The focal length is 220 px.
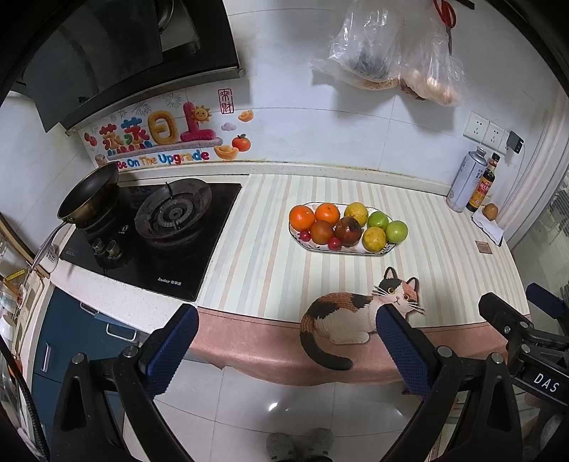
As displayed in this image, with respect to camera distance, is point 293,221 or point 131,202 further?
point 131,202

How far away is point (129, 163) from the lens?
70.9 centimetres

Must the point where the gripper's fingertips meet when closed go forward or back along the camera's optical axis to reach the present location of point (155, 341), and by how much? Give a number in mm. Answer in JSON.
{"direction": "back", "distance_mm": 57}

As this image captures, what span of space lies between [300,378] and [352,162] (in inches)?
24.50

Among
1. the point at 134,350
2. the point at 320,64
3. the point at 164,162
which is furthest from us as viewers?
the point at 164,162

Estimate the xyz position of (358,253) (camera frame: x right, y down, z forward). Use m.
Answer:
(0.170, 0.029, 0.490)

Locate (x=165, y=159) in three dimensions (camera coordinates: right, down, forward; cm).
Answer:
(-45.8, -31.2, 69.4)

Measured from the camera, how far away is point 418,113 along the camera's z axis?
45.6 centimetres

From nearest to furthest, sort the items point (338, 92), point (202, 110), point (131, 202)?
1. point (338, 92)
2. point (202, 110)
3. point (131, 202)

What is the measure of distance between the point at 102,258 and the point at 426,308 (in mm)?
900

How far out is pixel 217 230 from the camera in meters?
0.55

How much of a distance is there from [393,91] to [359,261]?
0.46m

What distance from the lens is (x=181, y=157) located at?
690 millimetres

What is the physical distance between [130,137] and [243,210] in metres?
0.57

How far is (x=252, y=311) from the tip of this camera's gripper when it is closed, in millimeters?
316

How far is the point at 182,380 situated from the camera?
0.93 m

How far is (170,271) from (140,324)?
151mm

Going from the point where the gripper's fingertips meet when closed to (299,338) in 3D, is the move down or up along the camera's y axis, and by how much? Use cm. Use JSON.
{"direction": "down", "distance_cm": 15.0}

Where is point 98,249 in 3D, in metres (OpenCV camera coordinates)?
(-0.576, 0.025, 0.487)

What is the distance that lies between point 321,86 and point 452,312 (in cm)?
65.0

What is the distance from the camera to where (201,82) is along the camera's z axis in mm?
399

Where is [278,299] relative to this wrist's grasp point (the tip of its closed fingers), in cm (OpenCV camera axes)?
(-1.6, 8.4, 30.6)

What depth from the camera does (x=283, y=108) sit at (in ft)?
1.74

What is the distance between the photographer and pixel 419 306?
0.41 meters

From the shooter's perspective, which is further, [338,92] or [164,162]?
[164,162]

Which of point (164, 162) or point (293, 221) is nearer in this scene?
point (293, 221)

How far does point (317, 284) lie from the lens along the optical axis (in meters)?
0.46
